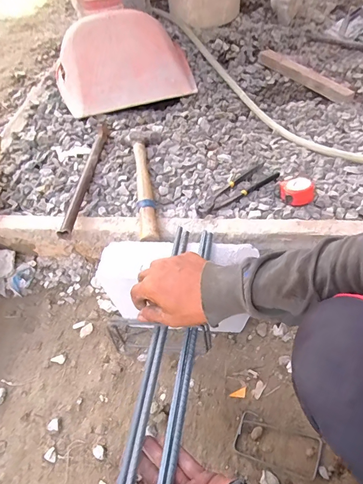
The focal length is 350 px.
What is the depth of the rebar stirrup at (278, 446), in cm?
60.3
